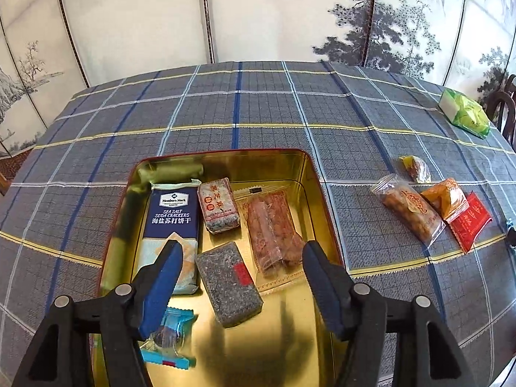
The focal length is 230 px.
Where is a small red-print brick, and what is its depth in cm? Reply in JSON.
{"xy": [218, 209], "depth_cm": 20.6}
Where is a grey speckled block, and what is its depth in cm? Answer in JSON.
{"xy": [227, 284], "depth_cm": 16.0}
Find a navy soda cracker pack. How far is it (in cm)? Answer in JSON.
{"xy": [170, 218], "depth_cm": 20.9}
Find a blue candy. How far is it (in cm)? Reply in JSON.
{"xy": [170, 337], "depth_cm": 13.4}
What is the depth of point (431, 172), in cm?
25.4
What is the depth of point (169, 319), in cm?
14.6
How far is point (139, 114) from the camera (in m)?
0.37
